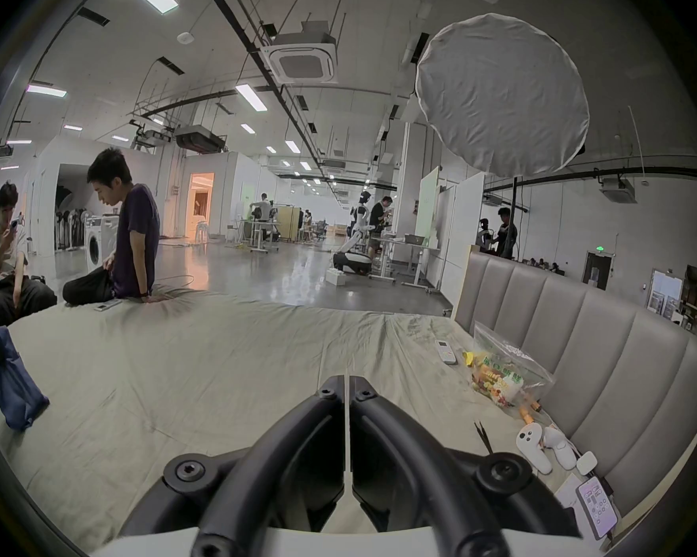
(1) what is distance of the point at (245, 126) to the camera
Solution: 18.7 feet
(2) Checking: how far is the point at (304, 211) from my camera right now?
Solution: 21.8 feet
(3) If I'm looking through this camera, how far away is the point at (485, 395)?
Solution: 1.6 feet
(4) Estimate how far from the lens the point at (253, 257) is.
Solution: 15.3 feet
